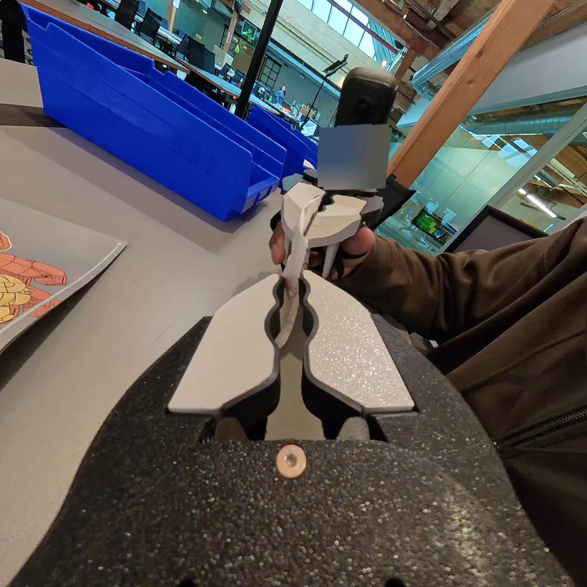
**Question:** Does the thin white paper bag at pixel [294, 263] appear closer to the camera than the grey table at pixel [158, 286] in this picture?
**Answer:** Yes.

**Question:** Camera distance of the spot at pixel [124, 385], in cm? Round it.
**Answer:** Close to 15 centimetres.

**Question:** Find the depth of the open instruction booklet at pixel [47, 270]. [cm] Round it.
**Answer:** Around 16 centimetres.

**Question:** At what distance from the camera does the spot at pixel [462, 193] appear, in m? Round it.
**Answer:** Roughly 3.35 metres from the viewpoint.

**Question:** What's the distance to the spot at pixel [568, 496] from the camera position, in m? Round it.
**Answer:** The spot at pixel [568, 496] sits about 0.19 metres away.

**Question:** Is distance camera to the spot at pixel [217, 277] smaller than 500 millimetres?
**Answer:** Yes.

